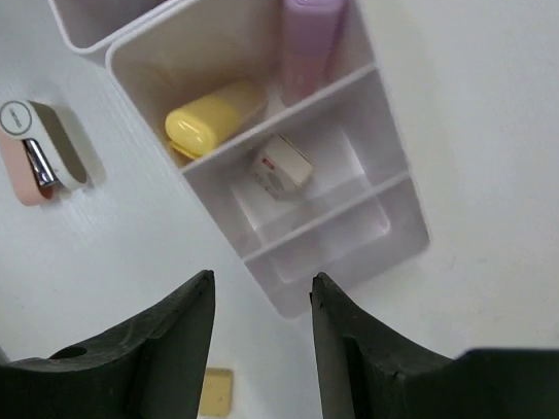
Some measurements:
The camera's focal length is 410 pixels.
Q: Please estimate the fingertips' distance from the purple marker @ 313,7. [cm] Leave out the unit.
A: 10.6
Q: how far sideways is the organiser @ 352,225 from the tool tip
[cm] Leave out the unit. Use signs: + is right.
A: +5.8
Q: How far must I translate sideways so my jaws align with the tan eraser in cm? Leave out the unit. Count right as positive.
A: -3.8
Q: After a 5 cm push forward along its pointing axis, is the end effector still shy of the organiser @ 352,225?
A: yes
